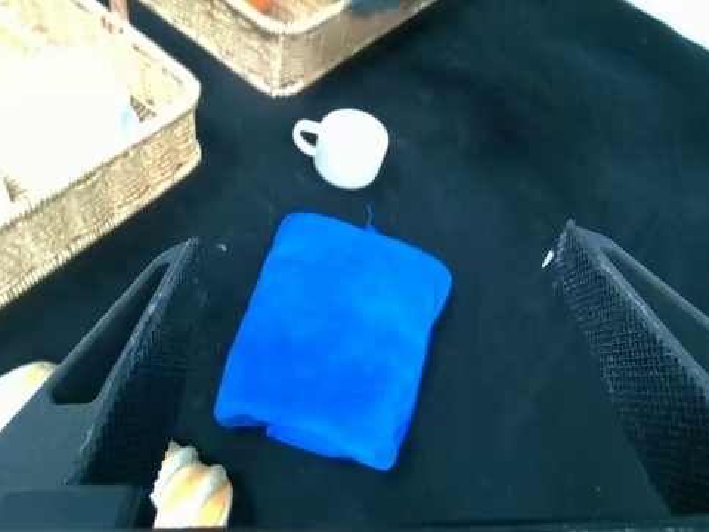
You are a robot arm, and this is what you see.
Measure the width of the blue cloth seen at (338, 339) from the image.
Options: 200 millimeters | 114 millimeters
114 millimeters

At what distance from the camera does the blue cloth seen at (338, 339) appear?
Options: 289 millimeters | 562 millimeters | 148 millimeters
289 millimeters

